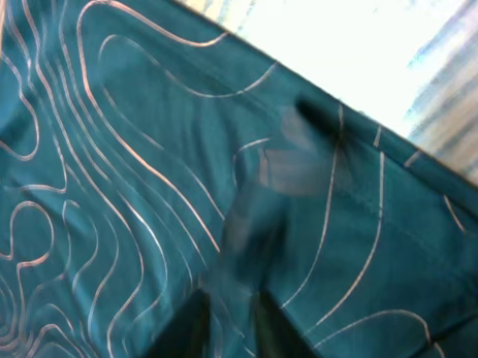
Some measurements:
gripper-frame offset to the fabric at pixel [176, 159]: Left by 3 centimetres, up by 2 centimetres and forward by 8 centimetres.
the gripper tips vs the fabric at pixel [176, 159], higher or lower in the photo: Lower.
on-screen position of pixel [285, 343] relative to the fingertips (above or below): Below.
